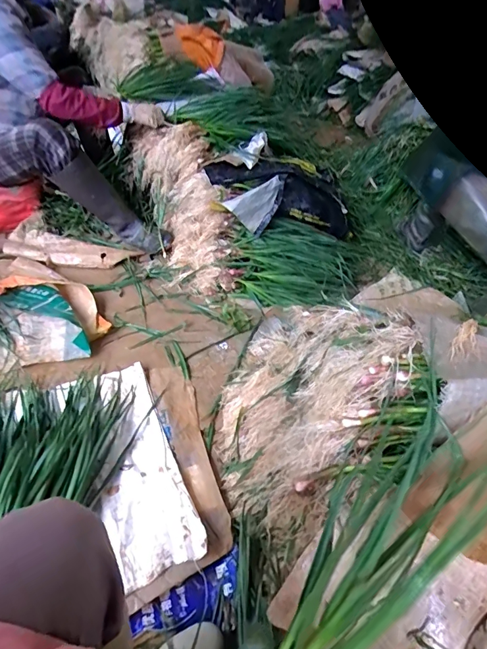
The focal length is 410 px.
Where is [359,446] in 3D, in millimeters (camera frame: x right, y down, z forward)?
(148, 155, 527)

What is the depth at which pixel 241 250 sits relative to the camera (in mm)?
1242

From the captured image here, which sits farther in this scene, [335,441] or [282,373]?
[282,373]

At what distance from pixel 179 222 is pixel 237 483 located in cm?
79.2

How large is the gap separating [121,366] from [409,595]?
837 mm

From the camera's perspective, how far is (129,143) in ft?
4.518

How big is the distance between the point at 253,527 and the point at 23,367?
27.00 inches

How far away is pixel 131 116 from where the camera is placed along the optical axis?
1345mm

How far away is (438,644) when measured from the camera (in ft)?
1.334

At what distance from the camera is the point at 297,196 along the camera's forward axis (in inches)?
50.57

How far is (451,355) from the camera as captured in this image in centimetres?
54.2

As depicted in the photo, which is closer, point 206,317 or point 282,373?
point 282,373

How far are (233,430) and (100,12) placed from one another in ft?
7.615

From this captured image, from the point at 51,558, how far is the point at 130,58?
5.386 ft

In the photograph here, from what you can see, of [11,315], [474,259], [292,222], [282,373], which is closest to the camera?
[282,373]

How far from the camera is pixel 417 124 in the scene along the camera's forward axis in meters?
1.781

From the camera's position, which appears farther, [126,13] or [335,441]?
[126,13]

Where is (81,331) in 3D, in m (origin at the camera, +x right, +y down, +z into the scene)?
(-0.427, 0.018, 1.092)

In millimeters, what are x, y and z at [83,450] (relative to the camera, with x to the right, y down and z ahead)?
(-322, 253, 833)

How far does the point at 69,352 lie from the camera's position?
1071 millimetres

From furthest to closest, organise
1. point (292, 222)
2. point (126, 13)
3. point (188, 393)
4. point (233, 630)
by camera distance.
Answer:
1. point (126, 13)
2. point (292, 222)
3. point (188, 393)
4. point (233, 630)

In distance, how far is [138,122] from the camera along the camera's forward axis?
4.408ft

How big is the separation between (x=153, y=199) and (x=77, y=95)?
0.341 m
